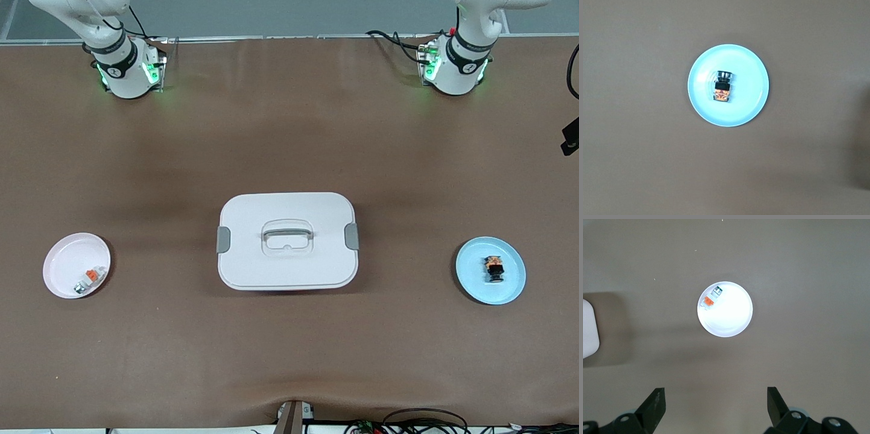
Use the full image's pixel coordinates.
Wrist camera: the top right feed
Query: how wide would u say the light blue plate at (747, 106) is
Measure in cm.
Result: I'd put it at 18.7 centimeters.
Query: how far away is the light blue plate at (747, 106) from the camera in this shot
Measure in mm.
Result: I'd say 600 millimeters.
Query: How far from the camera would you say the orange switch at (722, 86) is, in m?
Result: Maybe 0.574 meters.
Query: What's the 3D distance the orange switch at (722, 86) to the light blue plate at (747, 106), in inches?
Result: ~2.9 inches
